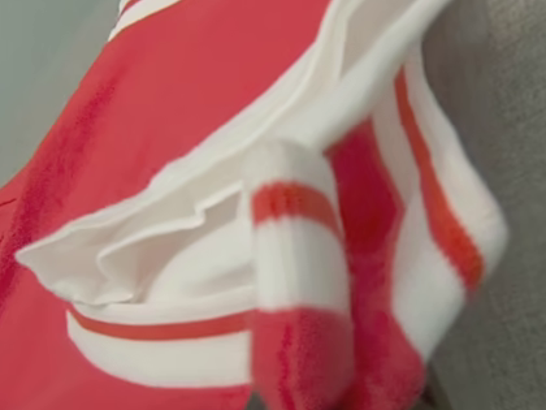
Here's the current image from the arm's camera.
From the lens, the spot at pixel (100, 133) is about two hundred seventy-four millimetres away.
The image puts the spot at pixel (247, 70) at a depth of one hundred ninety-seven millimetres.
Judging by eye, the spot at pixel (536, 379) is one hundred fifteen millimetres from the camera.
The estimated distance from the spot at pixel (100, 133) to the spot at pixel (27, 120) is two hundred thirty-eight millimetres.
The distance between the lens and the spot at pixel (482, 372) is one hundred twenty-three millimetres.
